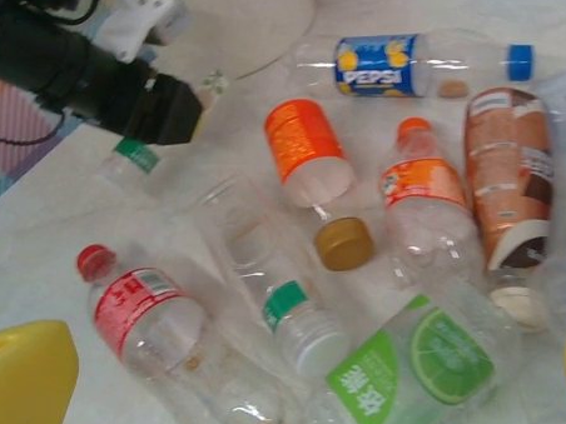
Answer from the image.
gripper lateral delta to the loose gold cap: Right: 2.1 cm.
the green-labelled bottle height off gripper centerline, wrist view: Down: 13.0 cm.
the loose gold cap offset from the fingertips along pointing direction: 21.0 cm.
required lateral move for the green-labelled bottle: Right.
